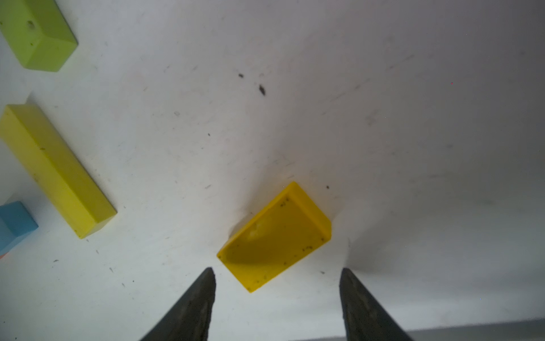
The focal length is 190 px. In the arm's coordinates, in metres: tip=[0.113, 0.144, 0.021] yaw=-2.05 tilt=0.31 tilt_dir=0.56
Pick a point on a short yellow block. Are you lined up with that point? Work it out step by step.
Short yellow block: at (276, 236)
Spot straight below the gripper: (275, 274)
Offset right in the picture ≈ 0.000 m
Offset up in the picture ≈ 0.021 m
Picture right, in the arm's axes = (cos(yaw), sin(yaw)) = (cos(-2.05), sin(-2.05)) = (-0.461, -0.887)
Picture up, in the arm's axes = (-sin(yaw), cos(yaw)) = (0.887, -0.461)
Move = offset right × picture right + offset up × picture up = 0.000 × (-0.461, -0.887) + 0.021 × (0.887, -0.461) = (0.019, -0.010) m
Goal = tip + move = (0.113, 0.144) + (0.019, -0.010) = (0.132, 0.134) m
Distance to move = √(0.019² + (-0.010)²) = 0.021 m
Lined up (within 0.02 m)? 0.021 ≥ 0.02, so no
